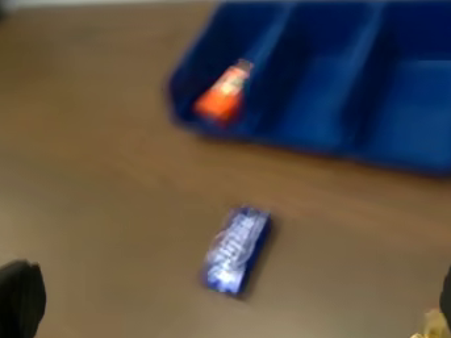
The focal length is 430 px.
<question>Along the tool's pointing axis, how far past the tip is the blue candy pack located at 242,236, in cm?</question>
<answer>about 21.9cm</answer>
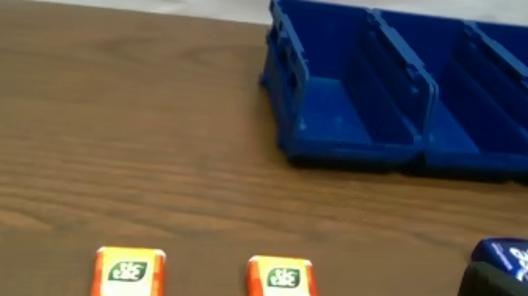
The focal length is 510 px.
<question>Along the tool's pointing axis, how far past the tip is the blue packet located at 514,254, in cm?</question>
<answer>about 17.8cm</answer>
